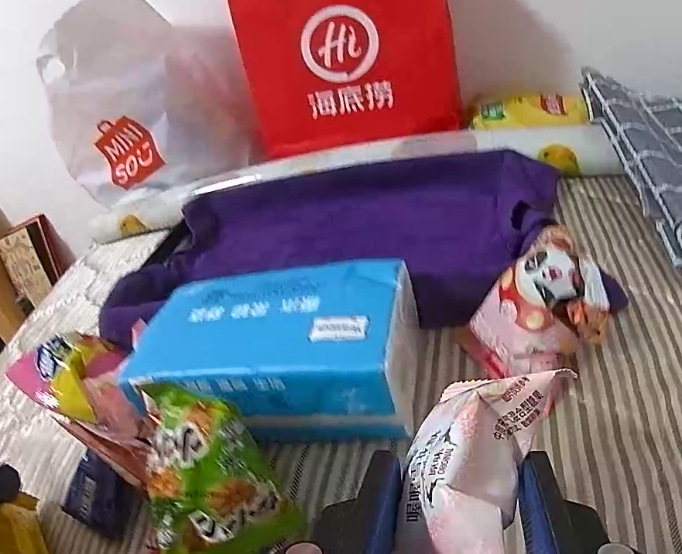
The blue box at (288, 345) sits 21.8 cm from the camera.
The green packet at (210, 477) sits 15.6 cm from the camera.
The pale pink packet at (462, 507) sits 8.9 cm from the camera.
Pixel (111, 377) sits 26.9 cm from the camera.
